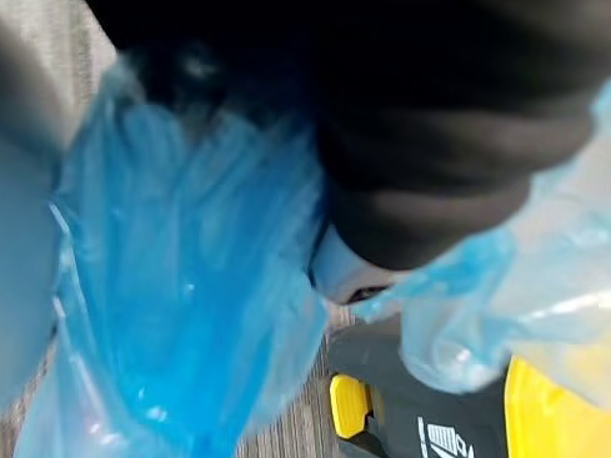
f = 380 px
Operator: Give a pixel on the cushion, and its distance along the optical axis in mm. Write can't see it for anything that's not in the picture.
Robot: can't see it
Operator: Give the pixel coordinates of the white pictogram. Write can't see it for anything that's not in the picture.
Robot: (452,448)
